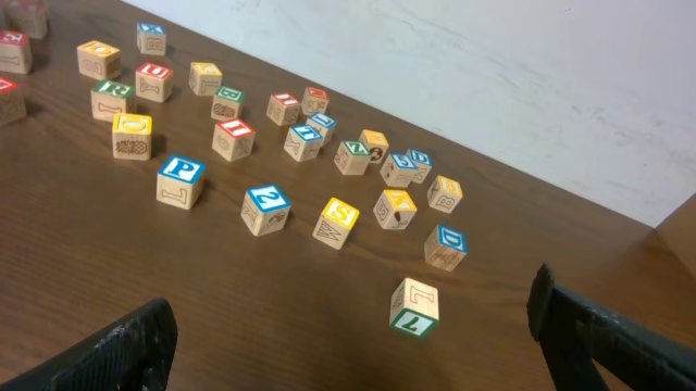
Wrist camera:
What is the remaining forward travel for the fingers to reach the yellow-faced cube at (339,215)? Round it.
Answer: It's 0.21 m.
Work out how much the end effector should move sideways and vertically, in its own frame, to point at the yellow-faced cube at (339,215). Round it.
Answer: You'd move 0.01 m left and 0.08 m down.
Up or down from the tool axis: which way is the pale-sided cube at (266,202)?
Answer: It's down in the gripper's frame.
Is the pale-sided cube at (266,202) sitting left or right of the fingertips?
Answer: Easy: left.
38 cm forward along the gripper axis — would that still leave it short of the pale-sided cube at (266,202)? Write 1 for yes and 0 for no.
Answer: 0
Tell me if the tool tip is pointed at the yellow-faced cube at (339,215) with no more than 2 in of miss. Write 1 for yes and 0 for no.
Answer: 0
